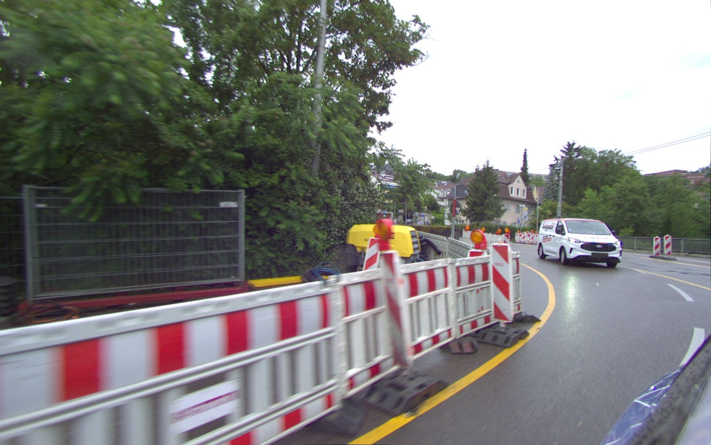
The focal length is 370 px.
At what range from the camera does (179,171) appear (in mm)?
6674

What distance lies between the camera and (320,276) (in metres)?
7.80

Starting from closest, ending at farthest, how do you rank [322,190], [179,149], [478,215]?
[179,149] < [322,190] < [478,215]

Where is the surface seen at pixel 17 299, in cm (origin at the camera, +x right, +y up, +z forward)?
(-571, -133, 631)

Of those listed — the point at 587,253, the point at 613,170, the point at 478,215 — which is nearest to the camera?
the point at 587,253

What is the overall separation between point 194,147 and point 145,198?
1.39 meters

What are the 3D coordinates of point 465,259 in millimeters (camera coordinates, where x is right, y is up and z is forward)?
(1553, -531, 4964)

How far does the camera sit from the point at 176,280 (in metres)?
7.51

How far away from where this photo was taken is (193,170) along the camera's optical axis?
7.34 metres

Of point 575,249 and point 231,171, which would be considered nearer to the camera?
point 231,171

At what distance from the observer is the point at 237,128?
697 cm

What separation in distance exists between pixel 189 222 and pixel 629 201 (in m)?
68.9

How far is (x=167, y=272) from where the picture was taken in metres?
8.31

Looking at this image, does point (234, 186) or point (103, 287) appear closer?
point (103, 287)

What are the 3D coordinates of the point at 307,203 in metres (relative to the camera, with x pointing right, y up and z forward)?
(-1.16, 0.39, 9.75)

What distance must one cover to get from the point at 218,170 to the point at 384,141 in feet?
19.4

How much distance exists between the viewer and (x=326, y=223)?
403 inches

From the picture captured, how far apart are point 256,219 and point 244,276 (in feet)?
4.32

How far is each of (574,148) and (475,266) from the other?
279 feet

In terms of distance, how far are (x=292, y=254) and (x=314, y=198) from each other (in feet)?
4.95

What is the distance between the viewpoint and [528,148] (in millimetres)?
76878

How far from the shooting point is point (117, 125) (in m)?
6.59

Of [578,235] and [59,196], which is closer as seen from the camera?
[59,196]
